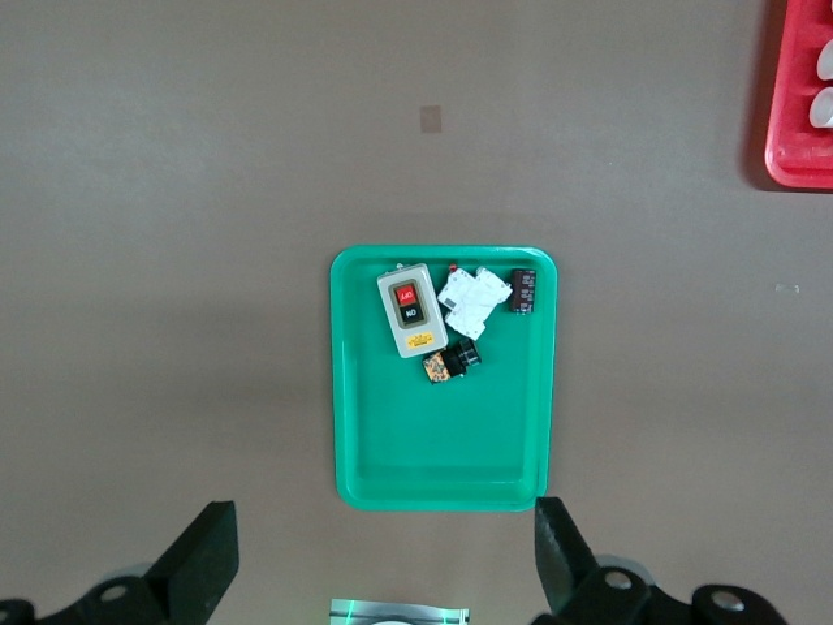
The red tray at 799,149 is how far from the green tray at 461,443? Answer: About 532 mm.
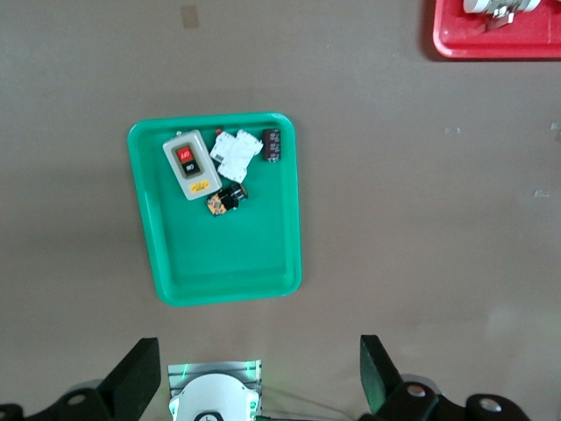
The green tray at 238,254 is how far from the red tray at 532,37? Answer: About 632 mm.
